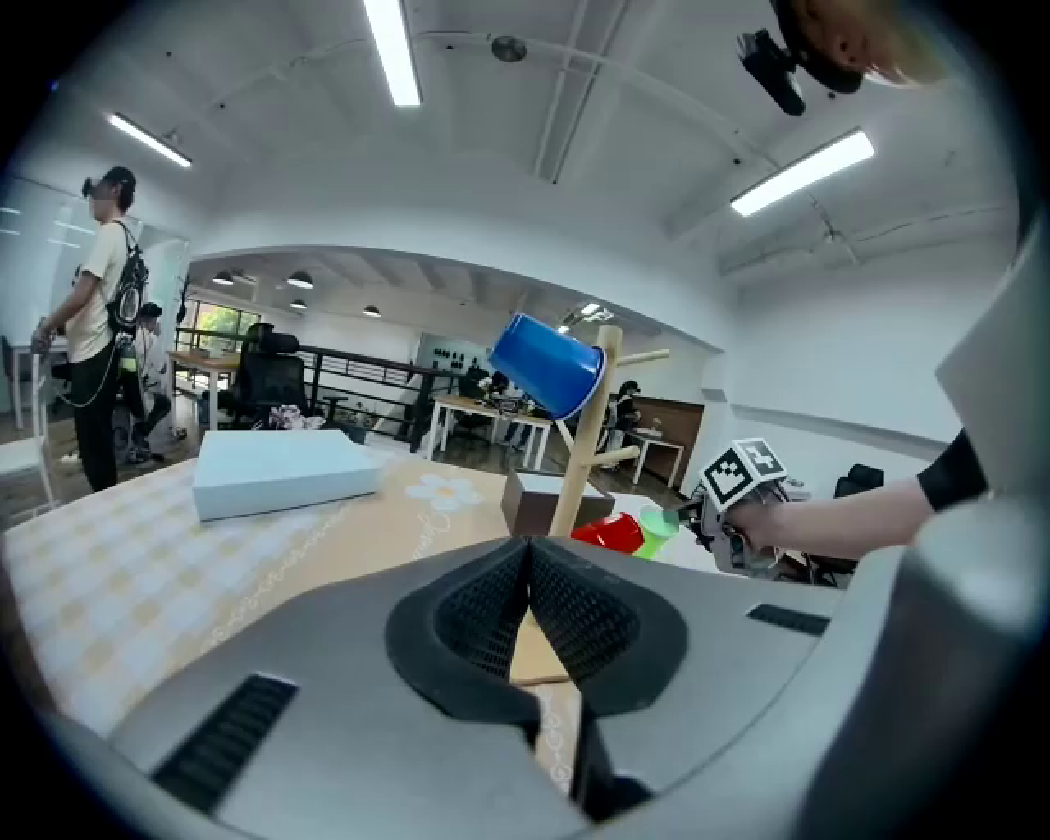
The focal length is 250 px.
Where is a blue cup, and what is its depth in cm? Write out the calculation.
Pixel: (552, 366)
Edges: (501, 338), (592, 393)
Span in the image = sqrt((592 - 501)^2 + (393 - 338)^2) = 106 px
Actual span ≈ 7.7 cm
Depth = focal length * actual span / span in the image = 250 * 7.7 / 106 = 18.2 cm
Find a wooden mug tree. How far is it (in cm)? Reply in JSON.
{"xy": [581, 450], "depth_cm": 21.6}
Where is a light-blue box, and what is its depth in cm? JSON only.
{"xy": [297, 479], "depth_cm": 31.8}
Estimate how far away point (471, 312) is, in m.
4.838
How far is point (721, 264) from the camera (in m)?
2.742
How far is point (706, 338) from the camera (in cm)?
292.6
